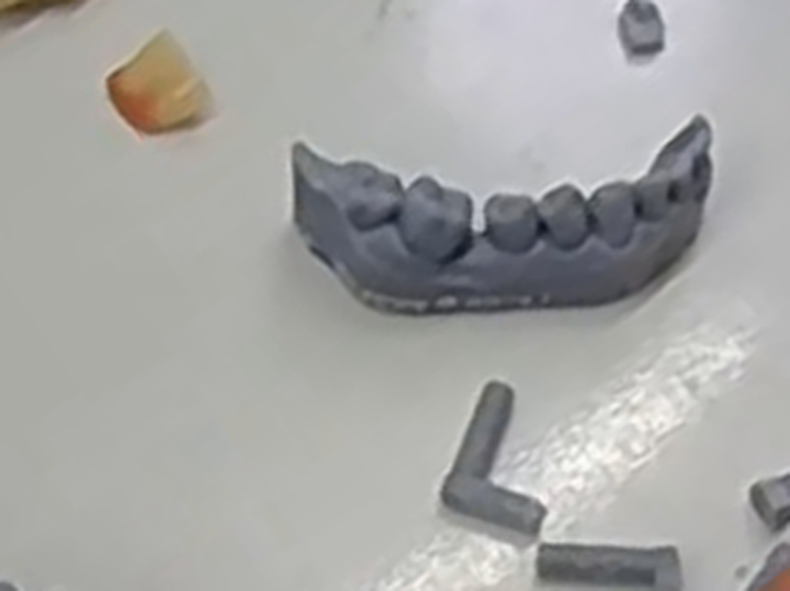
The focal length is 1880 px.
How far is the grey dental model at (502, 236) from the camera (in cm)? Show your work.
Edges: (293, 223), (709, 196)
Actual size ~ 6.4 cm
Size in the image = sqrt((709 - 293)**2 + (223 - 196)**2) = 417 px
Distance = focal length * actual size / size in the image = 1880 * 6.4 / 417 = 28.9 cm
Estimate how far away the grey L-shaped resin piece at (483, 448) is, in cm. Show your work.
Edges: (495, 381), (495, 535)
Actual size ~ 2.3 cm
Size in the image = 535 - 381 = 154 px
Distance = focal length * actual size / size in the image = 1880 * 2.3 / 154 = 28.1 cm
